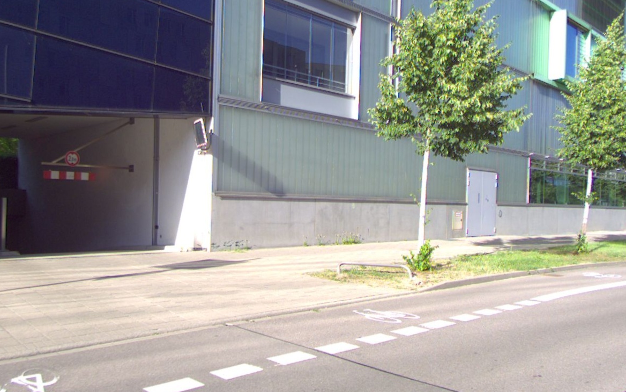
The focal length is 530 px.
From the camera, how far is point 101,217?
17.2 meters

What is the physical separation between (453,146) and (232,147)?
5420 millimetres

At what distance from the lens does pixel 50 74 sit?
10200mm

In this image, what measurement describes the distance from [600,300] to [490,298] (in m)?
1.84

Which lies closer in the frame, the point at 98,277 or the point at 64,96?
the point at 98,277

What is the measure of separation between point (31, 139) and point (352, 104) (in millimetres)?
14797

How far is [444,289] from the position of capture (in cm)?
1066

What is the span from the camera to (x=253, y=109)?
46.9 feet

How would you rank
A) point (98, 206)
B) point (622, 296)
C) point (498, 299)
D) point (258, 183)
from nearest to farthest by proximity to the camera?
point (498, 299) < point (622, 296) < point (258, 183) < point (98, 206)

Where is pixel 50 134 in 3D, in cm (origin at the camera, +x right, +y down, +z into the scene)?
(-1075, -243, 2064)

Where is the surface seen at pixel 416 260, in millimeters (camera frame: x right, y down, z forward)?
(2290, 1391, 12375)

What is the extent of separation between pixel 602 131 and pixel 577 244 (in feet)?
14.9

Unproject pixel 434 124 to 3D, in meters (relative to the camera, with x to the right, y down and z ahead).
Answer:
(2.71, -1.57, 12.56)

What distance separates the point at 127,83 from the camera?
37.5 ft

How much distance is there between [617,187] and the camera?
45906 mm

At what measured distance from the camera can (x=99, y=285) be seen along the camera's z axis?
8.20 m

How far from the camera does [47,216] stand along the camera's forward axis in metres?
20.9

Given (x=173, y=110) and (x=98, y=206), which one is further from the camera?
(x=98, y=206)

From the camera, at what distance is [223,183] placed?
13521 mm

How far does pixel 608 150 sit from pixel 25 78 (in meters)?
16.7

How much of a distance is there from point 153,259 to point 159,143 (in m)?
4.40

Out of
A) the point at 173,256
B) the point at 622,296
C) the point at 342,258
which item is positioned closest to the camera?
the point at 622,296

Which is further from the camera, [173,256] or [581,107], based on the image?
[581,107]
